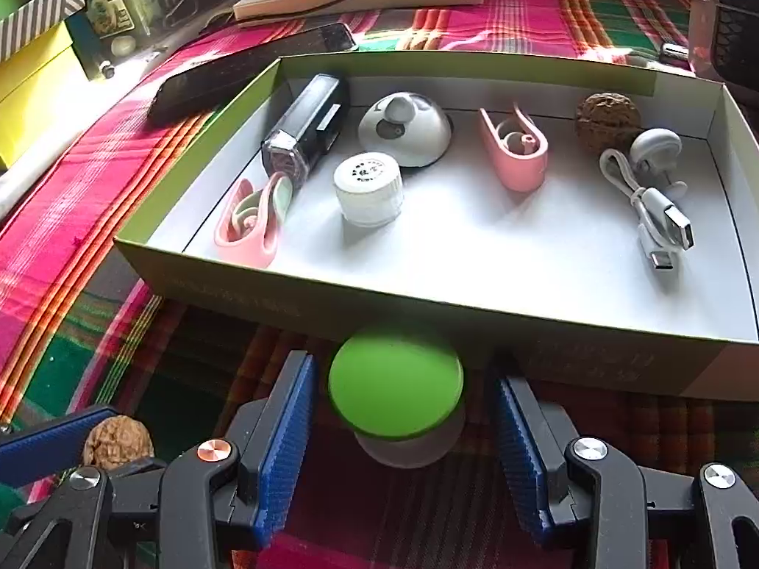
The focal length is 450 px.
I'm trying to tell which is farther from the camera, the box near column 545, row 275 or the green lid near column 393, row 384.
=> the box
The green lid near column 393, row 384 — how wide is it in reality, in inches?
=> 1.3 inches
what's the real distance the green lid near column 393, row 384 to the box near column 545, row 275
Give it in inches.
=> 3.0 inches
